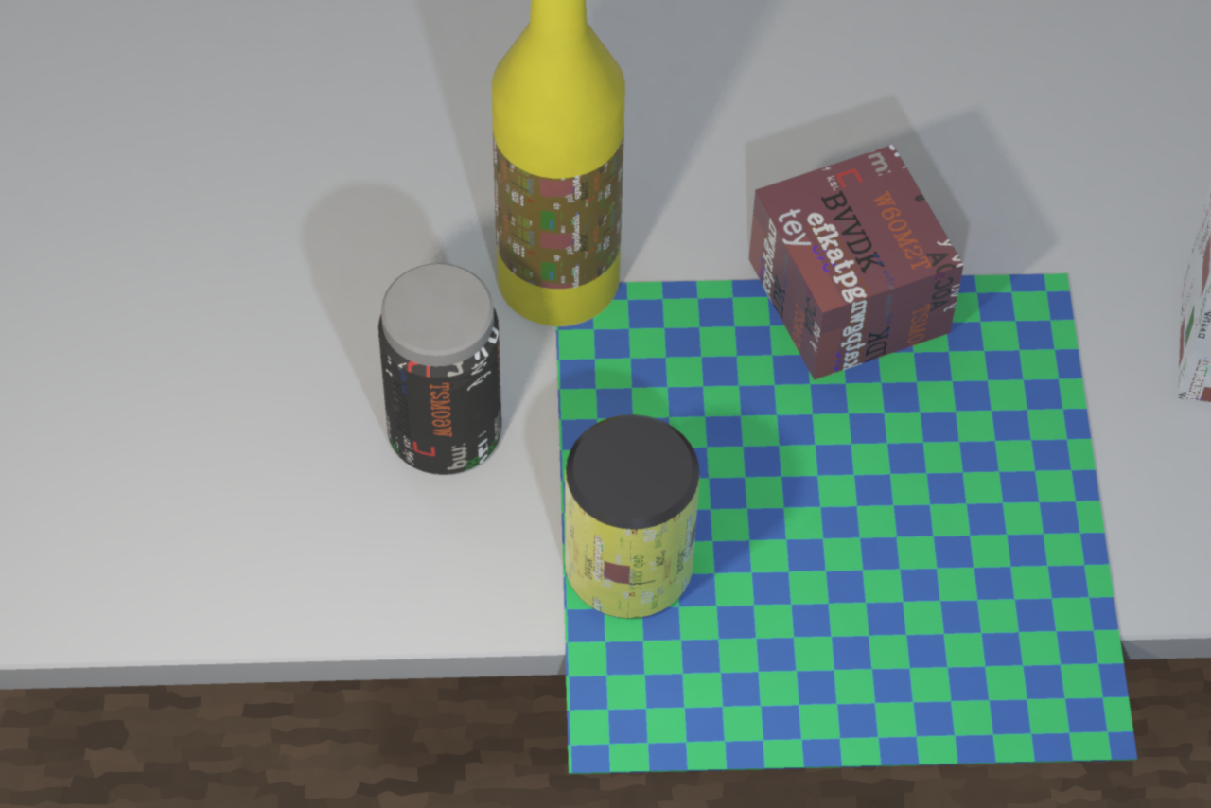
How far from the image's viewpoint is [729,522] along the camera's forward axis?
1.742 metres

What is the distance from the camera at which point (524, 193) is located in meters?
1.710

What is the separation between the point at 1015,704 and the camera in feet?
5.511

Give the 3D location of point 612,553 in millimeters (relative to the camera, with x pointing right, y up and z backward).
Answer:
(4, -82, -1641)

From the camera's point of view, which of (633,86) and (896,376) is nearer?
(896,376)

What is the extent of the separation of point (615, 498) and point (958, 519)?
238mm

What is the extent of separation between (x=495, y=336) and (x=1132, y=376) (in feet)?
1.325

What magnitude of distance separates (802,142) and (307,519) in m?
0.413

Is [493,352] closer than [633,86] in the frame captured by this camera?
Yes

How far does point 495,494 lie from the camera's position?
175.2 cm

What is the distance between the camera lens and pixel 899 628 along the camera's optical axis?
1705mm

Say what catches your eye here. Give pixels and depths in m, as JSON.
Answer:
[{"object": "can", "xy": [630, 515], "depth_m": 1.616}]

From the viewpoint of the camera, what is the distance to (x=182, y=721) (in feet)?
8.816

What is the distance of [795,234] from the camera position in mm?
1764

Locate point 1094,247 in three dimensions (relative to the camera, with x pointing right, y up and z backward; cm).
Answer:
(30.6, 9.8, -185.5)

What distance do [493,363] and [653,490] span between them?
0.429 ft

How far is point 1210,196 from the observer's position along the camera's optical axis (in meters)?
1.757

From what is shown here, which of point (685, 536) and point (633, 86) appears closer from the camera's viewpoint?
point (685, 536)
